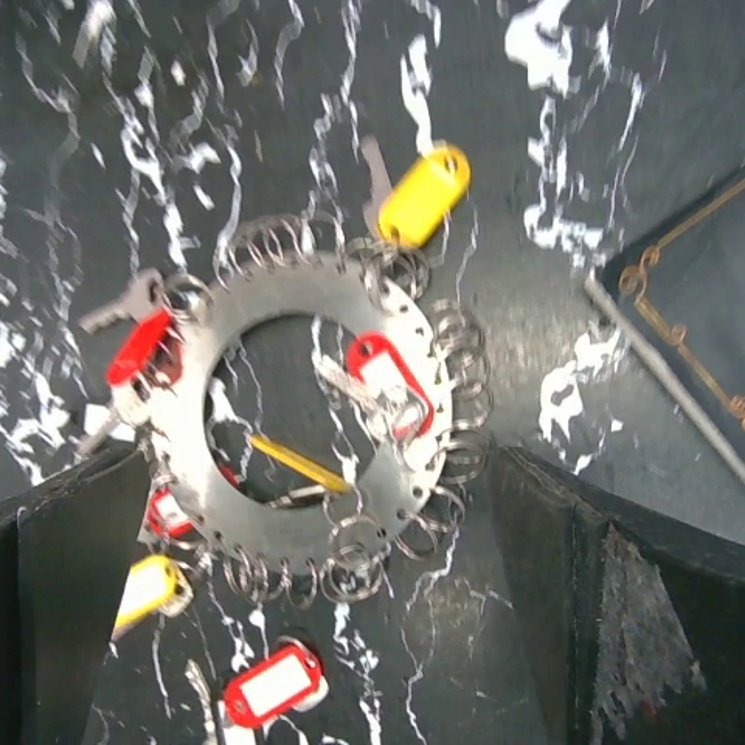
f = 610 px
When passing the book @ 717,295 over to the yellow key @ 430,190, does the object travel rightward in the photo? no
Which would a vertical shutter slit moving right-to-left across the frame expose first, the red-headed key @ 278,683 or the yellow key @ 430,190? the yellow key
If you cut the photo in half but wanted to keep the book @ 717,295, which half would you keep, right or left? right
